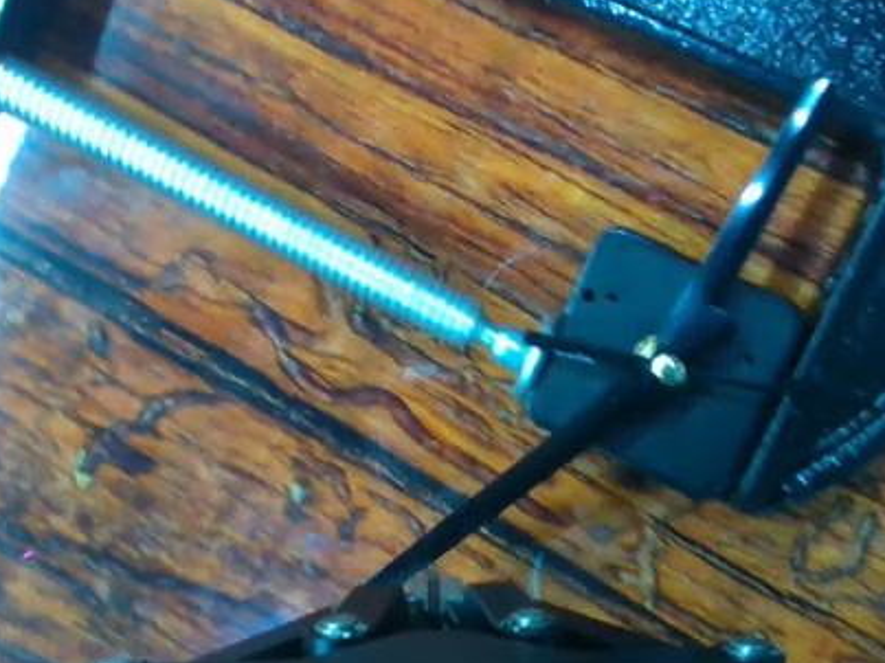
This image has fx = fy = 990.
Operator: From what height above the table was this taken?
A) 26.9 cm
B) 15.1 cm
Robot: A
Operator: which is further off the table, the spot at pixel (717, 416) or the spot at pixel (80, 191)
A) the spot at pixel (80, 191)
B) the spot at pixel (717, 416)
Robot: B
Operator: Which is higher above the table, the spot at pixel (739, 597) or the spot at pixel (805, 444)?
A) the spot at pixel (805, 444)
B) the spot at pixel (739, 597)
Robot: A
